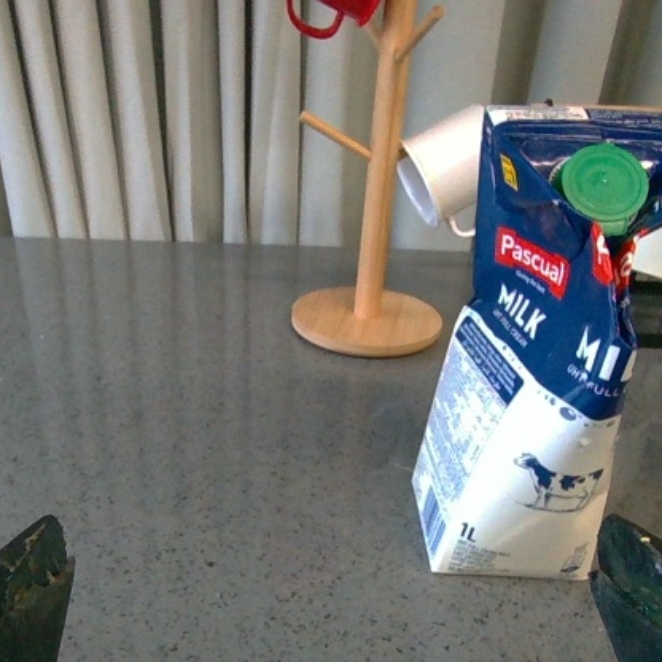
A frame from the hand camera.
The breadth of the green cap is about 3.0 centimetres.
In camera coordinates, the small white cup at <440, 167> has a depth of 45.2 centimetres.
